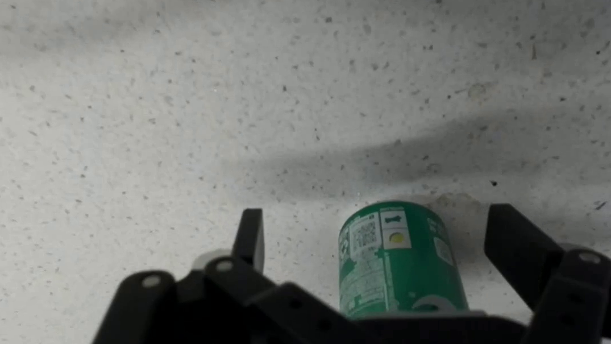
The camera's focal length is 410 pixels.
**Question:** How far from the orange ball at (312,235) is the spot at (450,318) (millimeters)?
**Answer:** The camera can't see the orange ball from here.

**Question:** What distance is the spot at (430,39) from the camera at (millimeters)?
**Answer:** 163 millimetres.

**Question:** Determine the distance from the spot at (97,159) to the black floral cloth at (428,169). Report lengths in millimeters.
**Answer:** I'd need a view that shows the black floral cloth, and this one doesn't.

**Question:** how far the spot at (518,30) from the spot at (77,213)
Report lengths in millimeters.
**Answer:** 235 millimetres.

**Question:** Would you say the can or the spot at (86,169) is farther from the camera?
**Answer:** The spot at (86,169).

